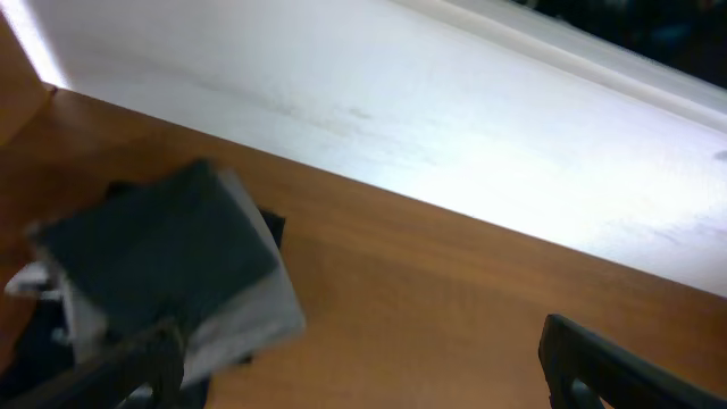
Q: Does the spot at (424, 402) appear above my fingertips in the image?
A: No.
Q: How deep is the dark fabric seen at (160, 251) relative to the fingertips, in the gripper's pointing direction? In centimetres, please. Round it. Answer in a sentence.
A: The forward distance from the fingertips along the gripper's pointing direction to the dark fabric seen at (160, 251) is 30 cm.
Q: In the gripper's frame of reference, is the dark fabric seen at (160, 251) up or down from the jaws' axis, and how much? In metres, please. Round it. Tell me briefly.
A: It's 0.17 m down.
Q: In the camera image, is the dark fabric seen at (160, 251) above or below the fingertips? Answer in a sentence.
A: The dark fabric seen at (160, 251) appears above the fingertips in the camera image.
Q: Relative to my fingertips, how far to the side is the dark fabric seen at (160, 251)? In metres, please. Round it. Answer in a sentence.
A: The left/right displacement of the dark fabric seen at (160, 251) relative to the tool tip is 0.25 m left.
